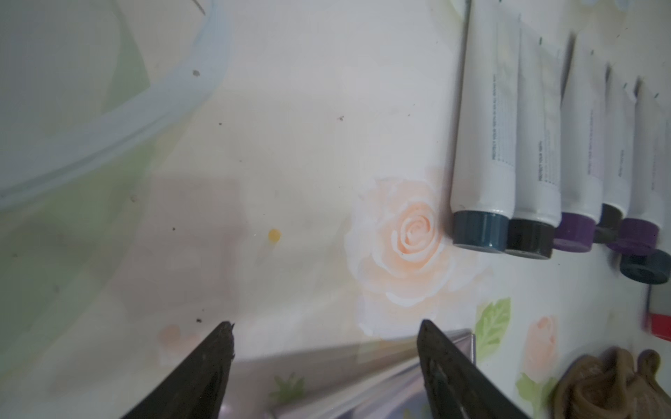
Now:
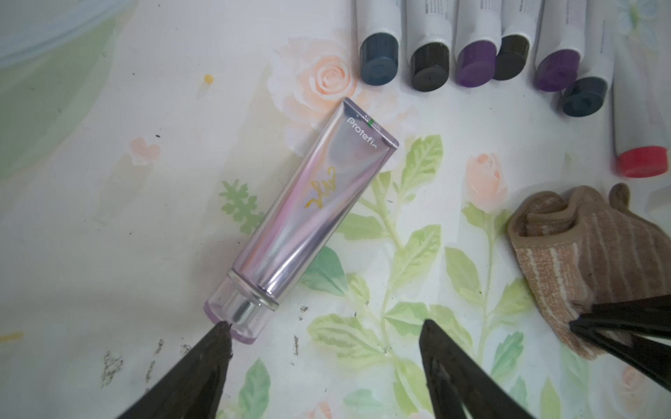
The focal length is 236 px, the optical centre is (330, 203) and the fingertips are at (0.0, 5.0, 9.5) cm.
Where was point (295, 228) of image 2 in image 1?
out of view
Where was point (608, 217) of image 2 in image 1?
[647, 403]
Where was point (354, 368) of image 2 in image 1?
out of view
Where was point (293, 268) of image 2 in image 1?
out of view
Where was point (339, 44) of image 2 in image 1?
[429, 187]
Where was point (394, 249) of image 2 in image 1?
out of view
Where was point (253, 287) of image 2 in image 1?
out of view
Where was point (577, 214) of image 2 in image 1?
[623, 398]
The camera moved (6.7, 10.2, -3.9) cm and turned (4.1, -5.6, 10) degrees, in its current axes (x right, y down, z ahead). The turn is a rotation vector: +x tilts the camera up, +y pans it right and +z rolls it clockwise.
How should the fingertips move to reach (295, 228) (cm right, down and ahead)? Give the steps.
Match in image 1: out of view, so can't triangulate
Depth by eye ≈ 14.1 cm
Right of the camera = (x - centre x) · depth / focal length = (295 - 330) · 14.1 / 236 = -2.1 cm
Down from the camera = (y - centre y) · depth / focal length = (228 - 203) · 14.1 / 236 = 1.5 cm
Offset = (right, down, depth) - fingertips = (-2.1, 1.5, 14.1) - (0.0, 5.0, 9.5) = (-2.1, -3.5, 4.6) cm
Would closing now pinch that exact spot? no
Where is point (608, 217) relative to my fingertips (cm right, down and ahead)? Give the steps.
Match in image 1: (647, 403)
Lens distortion: small
Without the rotation = (647, 403) rotated by (-4.1, 5.6, -10) degrees = (789, 396)
Disparity in x = 789 - 608 = 181 px
Pixels from centre = 789 - 330 = 459 px
Depth = (focal length · move right - pixels from centre · move ahead) / disparity = (236 · 6.7 - 459 · (-3.9)) / 181 = (1581.2 - (-1790.1)) / 181 = 3371.3 / 181 = 18.6 cm
Right of the camera ≈ 22.1 cm
Down from the camera ≈ 1.0 cm
Offset = (right, down, depth) - fingertips = (22.1, 1.0, 18.6) - (0.0, 5.0, 9.5) = (22.1, -4.0, 9.1) cm
Would closing now pinch that exact spot? no
